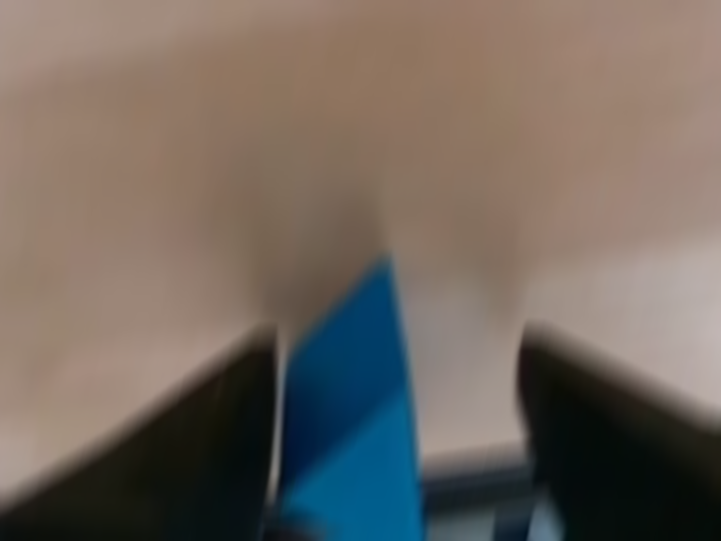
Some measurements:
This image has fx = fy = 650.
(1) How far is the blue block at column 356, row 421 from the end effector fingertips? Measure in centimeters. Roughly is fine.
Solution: 2 centimetres
